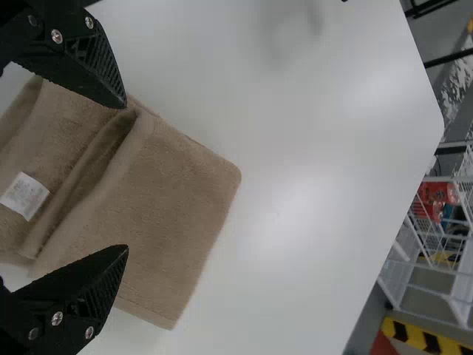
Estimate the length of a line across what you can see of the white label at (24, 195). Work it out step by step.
Physical span ≈ 2.9 cm
Edge pixels: (13, 211), (36, 180)
Span in pixels = √((36 - 13)² + (211 - 180)²) = 39 px
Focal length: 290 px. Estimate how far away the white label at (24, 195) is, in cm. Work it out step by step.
Distance = focal length · physical span / span in pixels = 290 · 2.9 / 39 = 21.6 cm
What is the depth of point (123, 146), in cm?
26.3
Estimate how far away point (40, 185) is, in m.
0.24
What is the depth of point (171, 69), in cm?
33.6
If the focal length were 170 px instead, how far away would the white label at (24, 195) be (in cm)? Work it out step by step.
Distance = focal length · physical span / span in pixels = 170 · 2.9 / 39 = 12.6 cm
